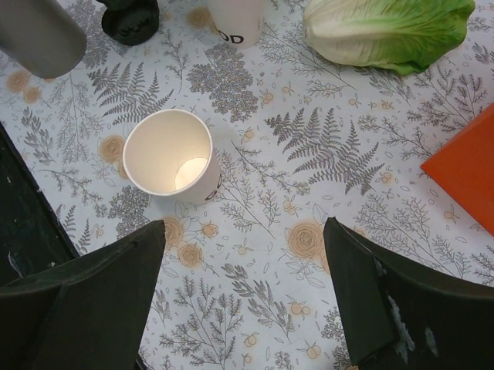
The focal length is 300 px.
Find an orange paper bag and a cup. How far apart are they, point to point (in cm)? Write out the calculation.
Orange paper bag: at (461, 166), depth: about 29.4 cm
Cup: at (237, 18), depth: about 36.8 cm
Difference in the image plane: about 29.0 cm
Depth difference = 36.8 - 29.4 = 7.4 cm
Total distance = sqrt(difference in the image plane^2 + depth difference^2) = sqrt(29.0^2 + 7.4^2) = 29.9 cm
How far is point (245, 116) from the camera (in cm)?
40.7
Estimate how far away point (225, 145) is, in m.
0.400
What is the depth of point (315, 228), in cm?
35.8
